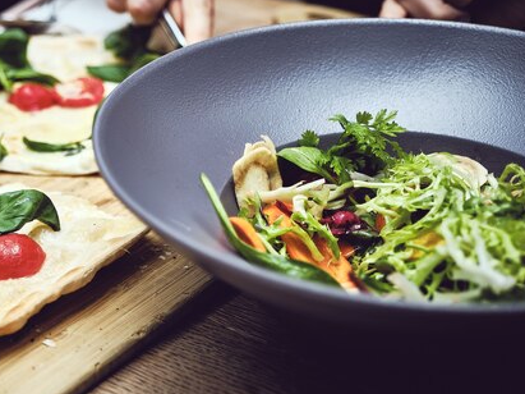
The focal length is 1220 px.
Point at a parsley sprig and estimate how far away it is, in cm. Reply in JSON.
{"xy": [350, 147], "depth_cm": 60.6}
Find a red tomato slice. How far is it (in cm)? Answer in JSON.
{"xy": [9, 256], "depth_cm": 59.5}
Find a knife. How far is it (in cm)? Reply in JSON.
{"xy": [173, 23], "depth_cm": 77.4}
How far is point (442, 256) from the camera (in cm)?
51.4
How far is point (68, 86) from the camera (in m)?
0.790
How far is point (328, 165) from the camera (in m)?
0.593
